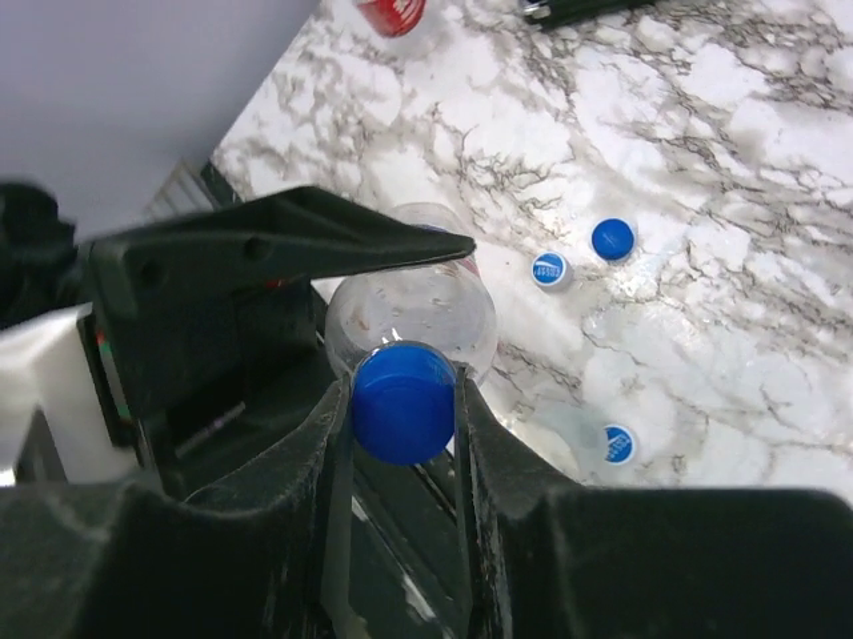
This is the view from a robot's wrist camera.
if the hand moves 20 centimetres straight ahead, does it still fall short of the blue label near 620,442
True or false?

False

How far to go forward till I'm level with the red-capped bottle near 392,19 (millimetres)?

436 millimetres

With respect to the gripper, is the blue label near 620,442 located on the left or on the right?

Right

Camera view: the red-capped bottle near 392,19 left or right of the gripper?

Left

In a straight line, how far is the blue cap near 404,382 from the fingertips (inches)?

0.8 inches

